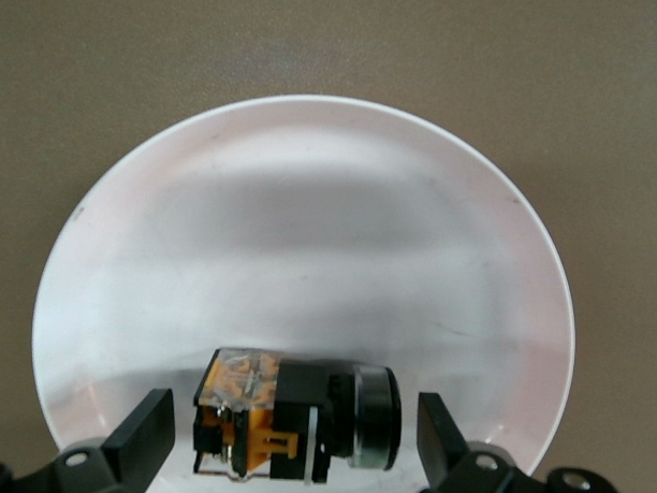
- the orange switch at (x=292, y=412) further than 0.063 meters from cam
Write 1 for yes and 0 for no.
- 1
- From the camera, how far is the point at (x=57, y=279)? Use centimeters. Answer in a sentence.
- Along the camera's viewing axis, the point at (x=57, y=279) is 13.4 centimeters out.
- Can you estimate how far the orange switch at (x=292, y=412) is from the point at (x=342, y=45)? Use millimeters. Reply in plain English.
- Straight-line distance, the point at (x=342, y=45) to the orange switch at (x=292, y=412): 121 millimeters.
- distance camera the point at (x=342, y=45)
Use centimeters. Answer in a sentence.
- In this image, the depth of the point at (x=342, y=45) is roughly 14.0 centimeters.
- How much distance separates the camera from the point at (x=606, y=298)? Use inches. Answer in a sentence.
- From the viewpoint of this photo, the point at (x=606, y=298) is 6.4 inches away.
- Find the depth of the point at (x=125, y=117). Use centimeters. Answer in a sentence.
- From the lens, the point at (x=125, y=117) is about 14.2 centimeters away.
